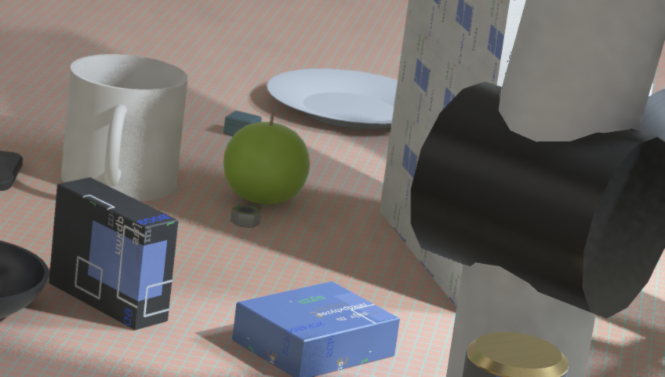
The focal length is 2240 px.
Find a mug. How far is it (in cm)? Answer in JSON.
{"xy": [125, 124], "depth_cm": 164.5}
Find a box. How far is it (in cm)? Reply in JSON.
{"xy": [315, 330], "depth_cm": 141.4}
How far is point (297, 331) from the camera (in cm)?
140.9
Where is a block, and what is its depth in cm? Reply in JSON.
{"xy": [238, 122], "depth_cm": 183.2}
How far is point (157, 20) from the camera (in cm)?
213.6
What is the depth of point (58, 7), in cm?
213.5
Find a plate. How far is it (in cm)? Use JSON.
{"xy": [338, 96], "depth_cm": 196.5}
